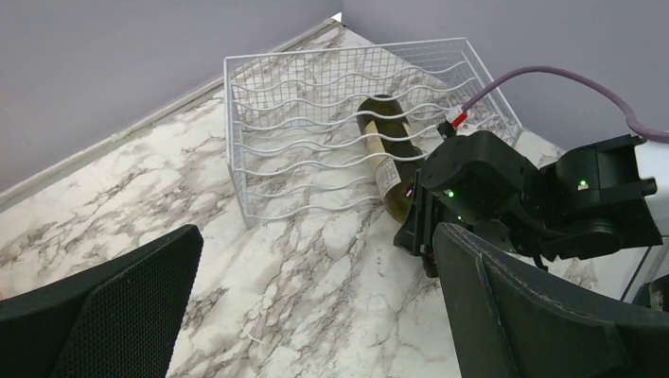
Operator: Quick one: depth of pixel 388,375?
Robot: 0.474m
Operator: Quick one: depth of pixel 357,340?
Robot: 0.496m
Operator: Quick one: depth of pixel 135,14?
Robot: 0.604m
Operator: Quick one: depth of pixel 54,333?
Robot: 0.073m
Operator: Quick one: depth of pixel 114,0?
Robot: 0.572m
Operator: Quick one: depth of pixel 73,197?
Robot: 0.611m
